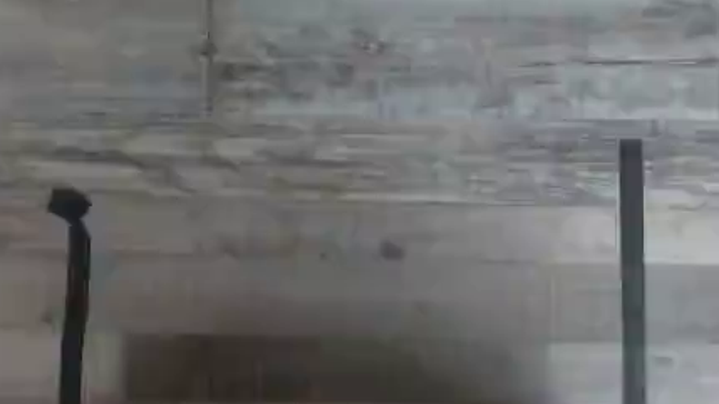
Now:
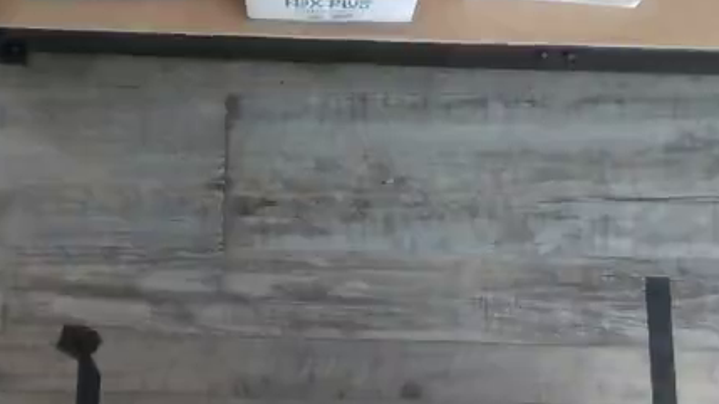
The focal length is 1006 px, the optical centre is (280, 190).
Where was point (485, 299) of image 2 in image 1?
[463, 161]
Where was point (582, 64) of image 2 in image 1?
out of view
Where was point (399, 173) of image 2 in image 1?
[382, 38]
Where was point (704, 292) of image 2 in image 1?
[676, 153]
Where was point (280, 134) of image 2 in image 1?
out of view
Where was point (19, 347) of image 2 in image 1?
[10, 210]
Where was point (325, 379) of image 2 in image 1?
[308, 239]
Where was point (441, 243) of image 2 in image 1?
[422, 108]
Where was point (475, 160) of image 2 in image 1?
[457, 24]
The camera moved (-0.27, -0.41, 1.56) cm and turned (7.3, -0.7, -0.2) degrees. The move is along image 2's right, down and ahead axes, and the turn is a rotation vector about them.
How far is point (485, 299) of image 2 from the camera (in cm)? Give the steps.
Same point in image 1: (463, 161)
Lens distortion: small
Corrected for the turn = (463, 161) rotated by (-7.3, 0.7, 0.2) degrees = (476, 290)
Parallax in x = 476 - 485 = -9 px, too small to triangulate
Depth ≈ 81.2 cm
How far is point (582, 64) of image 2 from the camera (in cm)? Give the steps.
Same point in image 1: out of view, so can't triangulate
Depth ≈ 80.9 cm
